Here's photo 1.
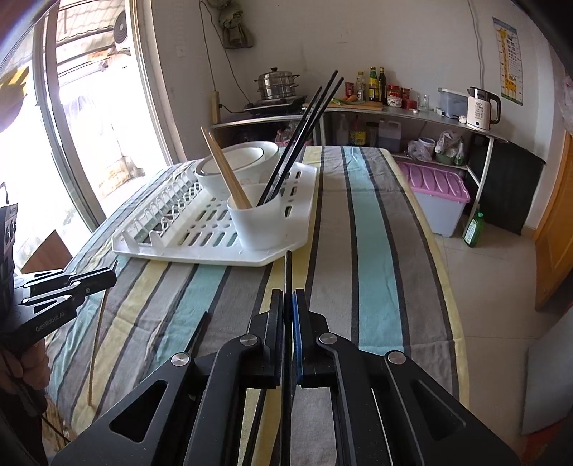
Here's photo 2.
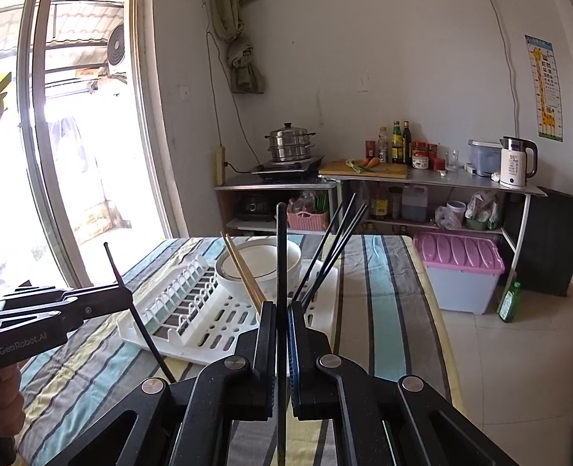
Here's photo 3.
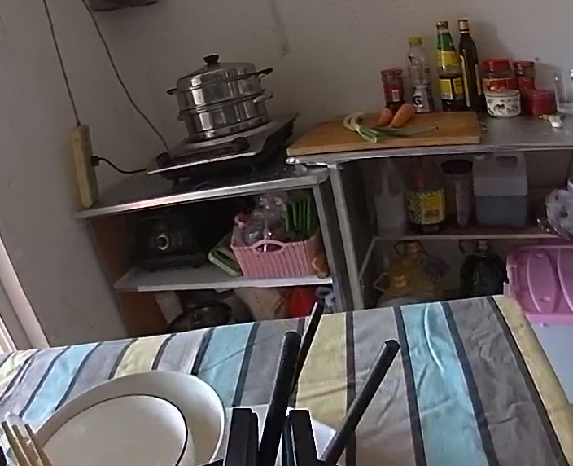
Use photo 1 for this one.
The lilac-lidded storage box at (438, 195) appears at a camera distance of 997 mm.
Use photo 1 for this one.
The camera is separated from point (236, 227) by 269 mm.
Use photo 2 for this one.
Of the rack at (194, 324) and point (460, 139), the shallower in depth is the rack at (194, 324).
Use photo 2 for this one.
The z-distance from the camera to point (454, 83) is 1153 mm.
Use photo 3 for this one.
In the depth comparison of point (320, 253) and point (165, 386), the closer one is point (165, 386).
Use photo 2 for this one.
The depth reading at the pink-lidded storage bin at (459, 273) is 1108 mm.
